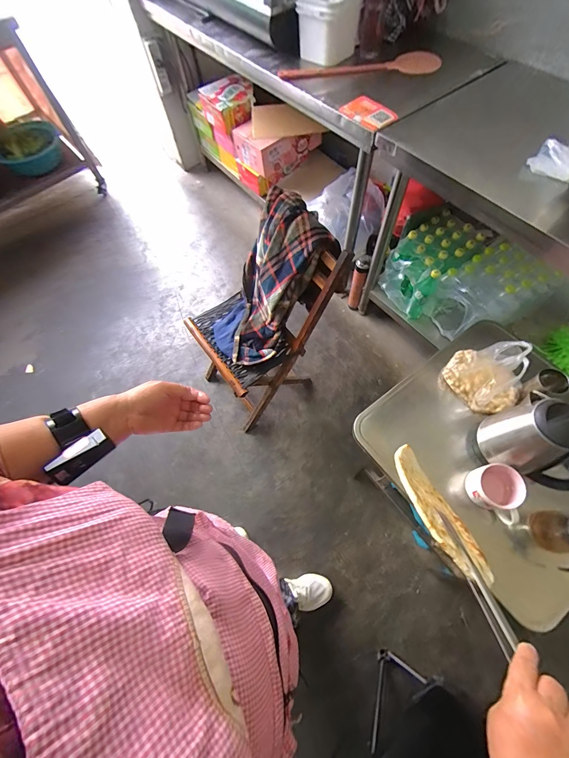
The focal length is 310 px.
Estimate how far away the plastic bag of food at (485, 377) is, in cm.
79.8
